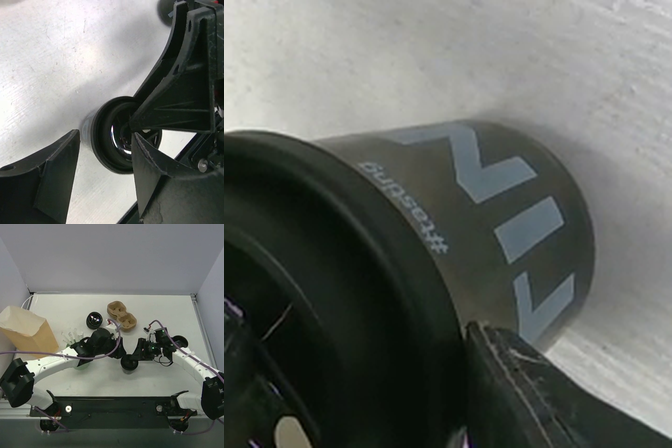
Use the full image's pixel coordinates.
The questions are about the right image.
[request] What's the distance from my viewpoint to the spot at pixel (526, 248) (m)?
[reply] 0.183
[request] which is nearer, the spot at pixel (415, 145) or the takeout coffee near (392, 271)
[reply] takeout coffee near (392, 271)
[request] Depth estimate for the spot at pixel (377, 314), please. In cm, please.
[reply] 13.7
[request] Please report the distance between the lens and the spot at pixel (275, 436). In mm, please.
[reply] 143
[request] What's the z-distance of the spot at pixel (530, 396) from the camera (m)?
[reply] 0.106
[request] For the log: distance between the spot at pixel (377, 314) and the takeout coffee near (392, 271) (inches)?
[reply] 0.3
